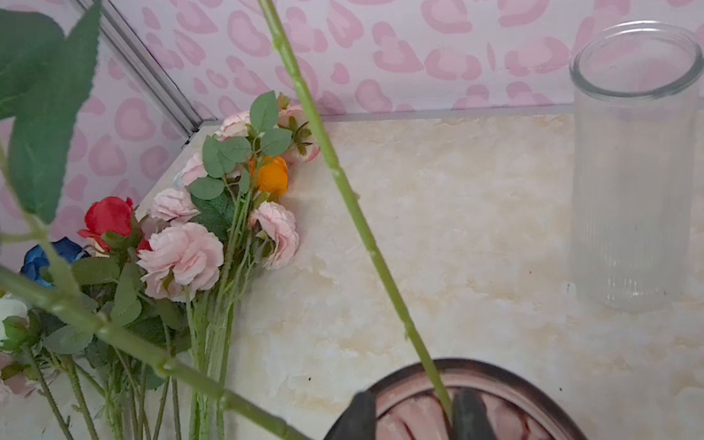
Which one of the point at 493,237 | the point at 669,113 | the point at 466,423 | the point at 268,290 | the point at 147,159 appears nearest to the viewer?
the point at 466,423

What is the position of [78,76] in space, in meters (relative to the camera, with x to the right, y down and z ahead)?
(-0.057, -0.029, 0.098)

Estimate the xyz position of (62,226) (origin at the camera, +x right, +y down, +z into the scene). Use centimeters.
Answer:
(-43.6, 0.3, 73.1)

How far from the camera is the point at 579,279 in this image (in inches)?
13.64

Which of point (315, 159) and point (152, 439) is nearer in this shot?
point (152, 439)

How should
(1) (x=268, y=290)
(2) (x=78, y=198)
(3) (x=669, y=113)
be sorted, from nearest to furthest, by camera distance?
(3) (x=669, y=113), (1) (x=268, y=290), (2) (x=78, y=198)

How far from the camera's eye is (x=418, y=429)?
0.15m

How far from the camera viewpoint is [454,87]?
1.811 feet

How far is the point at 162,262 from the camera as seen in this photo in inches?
17.57

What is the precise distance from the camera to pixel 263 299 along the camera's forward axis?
1.636 ft

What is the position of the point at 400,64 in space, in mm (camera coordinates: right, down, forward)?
(68, -199, 561)

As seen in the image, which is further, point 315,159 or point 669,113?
point 315,159

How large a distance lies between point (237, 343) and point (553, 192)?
35.7cm

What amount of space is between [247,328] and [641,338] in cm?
37.1

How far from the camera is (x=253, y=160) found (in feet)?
1.82

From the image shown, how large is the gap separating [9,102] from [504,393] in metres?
0.16

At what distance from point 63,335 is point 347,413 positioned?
506 millimetres

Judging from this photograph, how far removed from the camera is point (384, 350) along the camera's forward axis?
0.40m

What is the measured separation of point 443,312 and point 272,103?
0.31 meters

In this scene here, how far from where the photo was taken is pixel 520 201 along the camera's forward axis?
16.69 inches

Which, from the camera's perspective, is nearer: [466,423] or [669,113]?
[466,423]

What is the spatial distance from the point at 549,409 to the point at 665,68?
0.581 feet

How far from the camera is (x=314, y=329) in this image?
447mm
